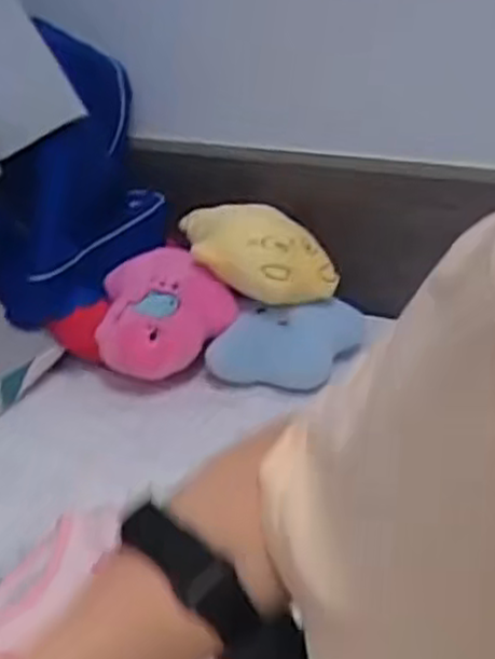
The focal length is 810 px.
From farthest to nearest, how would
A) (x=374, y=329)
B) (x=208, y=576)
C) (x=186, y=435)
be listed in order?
(x=374, y=329) > (x=186, y=435) > (x=208, y=576)

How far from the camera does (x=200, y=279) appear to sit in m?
1.062

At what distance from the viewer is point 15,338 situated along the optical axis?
1055 mm

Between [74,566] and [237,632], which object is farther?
[74,566]

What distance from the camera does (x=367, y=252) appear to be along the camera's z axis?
3.533 ft

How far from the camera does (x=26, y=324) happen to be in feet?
3.495

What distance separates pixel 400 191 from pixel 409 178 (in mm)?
40

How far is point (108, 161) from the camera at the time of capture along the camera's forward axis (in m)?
1.113

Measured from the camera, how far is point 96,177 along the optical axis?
1096mm

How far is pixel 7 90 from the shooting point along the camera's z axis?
0.989 m

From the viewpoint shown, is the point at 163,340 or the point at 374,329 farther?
the point at 374,329

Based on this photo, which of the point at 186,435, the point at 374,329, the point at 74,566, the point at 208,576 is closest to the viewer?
the point at 208,576

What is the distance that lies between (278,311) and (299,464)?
73.0 cm

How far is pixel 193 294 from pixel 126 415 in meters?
0.180

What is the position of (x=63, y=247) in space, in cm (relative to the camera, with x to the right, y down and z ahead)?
(-24.6, -10.9, 108.5)

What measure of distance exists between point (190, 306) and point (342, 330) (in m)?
0.210

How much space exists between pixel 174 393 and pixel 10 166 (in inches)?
13.71

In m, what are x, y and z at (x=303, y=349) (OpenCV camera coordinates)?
(0.075, 0.027, 1.076)

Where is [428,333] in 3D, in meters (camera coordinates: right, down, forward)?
(0.051, 0.001, 0.226)

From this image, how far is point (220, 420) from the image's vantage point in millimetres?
1020

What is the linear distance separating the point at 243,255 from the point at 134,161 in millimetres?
242

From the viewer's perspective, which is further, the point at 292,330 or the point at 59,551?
the point at 292,330

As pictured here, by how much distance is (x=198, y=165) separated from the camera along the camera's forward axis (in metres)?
1.206
